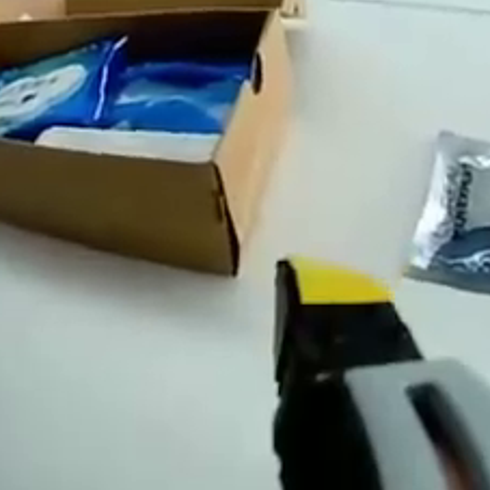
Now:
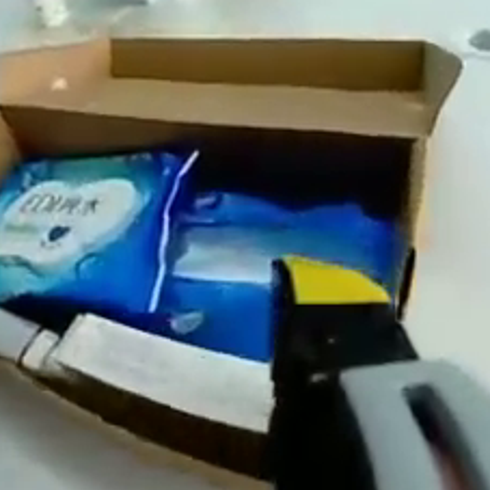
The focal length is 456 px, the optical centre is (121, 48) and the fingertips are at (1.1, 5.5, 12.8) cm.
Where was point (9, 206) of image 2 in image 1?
out of view
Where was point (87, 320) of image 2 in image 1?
[52, 130]
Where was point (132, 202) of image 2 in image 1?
[82, 74]
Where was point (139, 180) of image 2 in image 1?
[86, 62]
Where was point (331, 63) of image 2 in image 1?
out of view
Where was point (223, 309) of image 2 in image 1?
[146, 114]
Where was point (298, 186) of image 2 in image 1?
[193, 51]
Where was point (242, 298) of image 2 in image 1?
[157, 107]
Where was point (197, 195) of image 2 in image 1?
[127, 65]
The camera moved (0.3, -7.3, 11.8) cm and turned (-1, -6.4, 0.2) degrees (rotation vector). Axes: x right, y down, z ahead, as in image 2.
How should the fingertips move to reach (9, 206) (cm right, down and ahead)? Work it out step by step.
Same point in image 1: out of view, so can't triangulate
Depth ≈ 30.3 cm
Right of the camera ≈ -7.9 cm
Down from the camera ≈ 11.2 cm
From the fingertips = (right, down, depth) - fingertips = (-7.9, 11.2, 30.3) - (1.1, 5.5, 12.8) = (-9.0, 5.7, 17.5) cm
Between the fingers? no
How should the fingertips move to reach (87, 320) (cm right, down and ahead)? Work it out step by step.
Same point in image 1: (52, 130)
Lens distortion: too large to triangulate
Depth ≈ 17.6 cm
Right of the camera ≈ -1.5 cm
Down from the camera ≈ 12.1 cm
From the fingertips = (right, down, depth) - fingertips = (-1.5, 12.1, 17.6) - (1.1, 5.5, 12.8) = (-2.6, 6.6, 4.8) cm
Between the fingers? no
